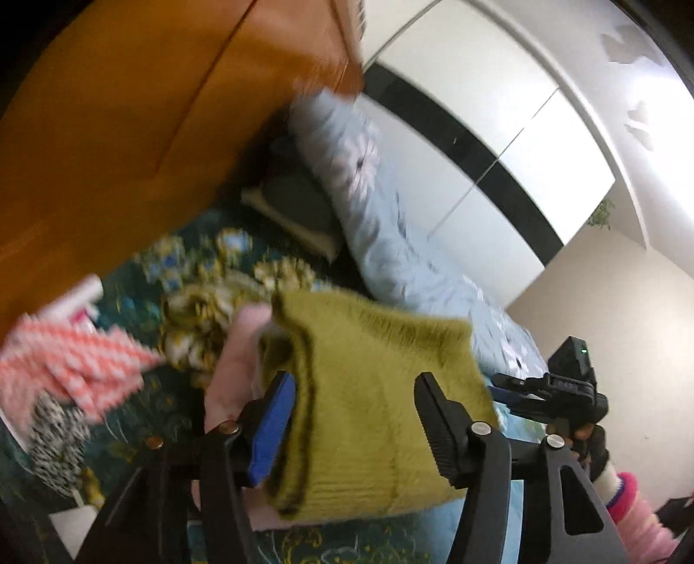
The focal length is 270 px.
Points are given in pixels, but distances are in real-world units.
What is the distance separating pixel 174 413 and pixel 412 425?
22.7 centimetres

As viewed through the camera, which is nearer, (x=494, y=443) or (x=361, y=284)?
(x=494, y=443)

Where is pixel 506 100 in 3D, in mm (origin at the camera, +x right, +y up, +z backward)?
(998, 1305, -1102)

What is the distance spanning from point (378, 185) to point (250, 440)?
0.583m

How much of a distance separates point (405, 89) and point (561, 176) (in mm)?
1287

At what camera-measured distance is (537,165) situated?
132.7 centimetres

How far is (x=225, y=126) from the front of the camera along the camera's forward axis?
0.298m

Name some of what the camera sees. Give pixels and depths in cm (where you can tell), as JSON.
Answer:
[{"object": "folded olive-green fuzzy sweater", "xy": [373, 390], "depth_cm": 18.4}, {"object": "red-and-white checked garment", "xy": [73, 360]}]

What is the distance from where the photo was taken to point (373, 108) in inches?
49.50

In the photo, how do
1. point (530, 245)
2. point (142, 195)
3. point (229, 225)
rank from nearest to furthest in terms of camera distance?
point (142, 195)
point (229, 225)
point (530, 245)

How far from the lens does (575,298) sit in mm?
2172

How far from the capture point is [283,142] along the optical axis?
48.7cm

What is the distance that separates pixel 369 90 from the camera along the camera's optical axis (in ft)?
3.899

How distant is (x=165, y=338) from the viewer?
0.842 feet

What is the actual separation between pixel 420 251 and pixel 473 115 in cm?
107.7

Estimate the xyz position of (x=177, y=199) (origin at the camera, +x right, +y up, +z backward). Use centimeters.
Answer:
(-27.1, 16.4, -32.7)

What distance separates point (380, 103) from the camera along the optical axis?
1.237 meters

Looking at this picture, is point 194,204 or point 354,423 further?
point 194,204
